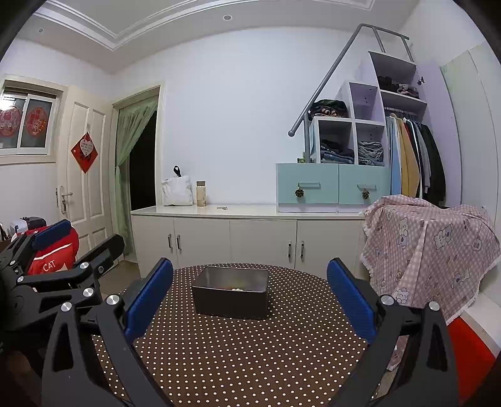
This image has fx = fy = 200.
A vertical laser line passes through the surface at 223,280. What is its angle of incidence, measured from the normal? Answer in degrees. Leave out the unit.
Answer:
88
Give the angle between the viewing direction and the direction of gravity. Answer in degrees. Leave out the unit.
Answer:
83
